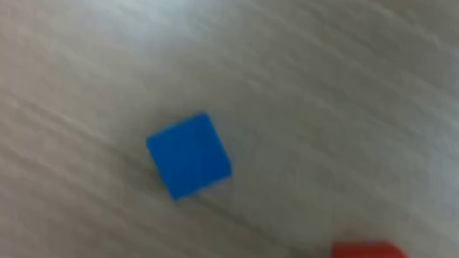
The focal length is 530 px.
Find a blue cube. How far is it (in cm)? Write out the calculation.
Position in the image: (187, 151)
Opposite edges: (174, 124), (203, 186)
Size in pixels = √((203 − 174)² + (186 − 124)²) = 68 px
Physical size ≈ 2.6 cm
Depth = focal length × physical size / size in pixels = 530 × 2.6 / 68 = 20.3 cm
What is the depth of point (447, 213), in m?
0.230
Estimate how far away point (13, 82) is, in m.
0.218
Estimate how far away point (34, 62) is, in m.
0.218
